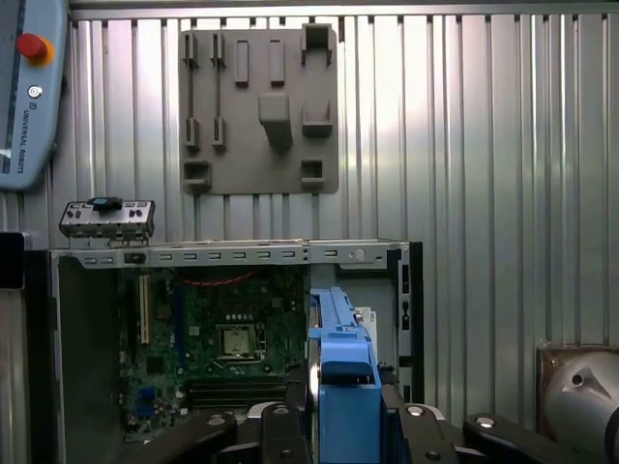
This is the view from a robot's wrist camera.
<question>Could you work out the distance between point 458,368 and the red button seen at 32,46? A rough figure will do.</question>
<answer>The Euclidean distance from point 458,368 to the red button seen at 32,46 measures 0.68 m.</answer>
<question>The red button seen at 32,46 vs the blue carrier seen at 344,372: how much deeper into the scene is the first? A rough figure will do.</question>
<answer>Along the optical axis, the red button seen at 32,46 lies beyond the blue carrier seen at 344,372 by 0.32 m.</answer>
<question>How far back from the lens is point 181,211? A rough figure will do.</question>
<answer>The camera sees point 181,211 at a depth of 0.51 m.</answer>
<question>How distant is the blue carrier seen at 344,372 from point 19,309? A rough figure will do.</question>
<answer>A straight line from point 19,309 to the blue carrier seen at 344,372 would be 0.56 m long.</answer>
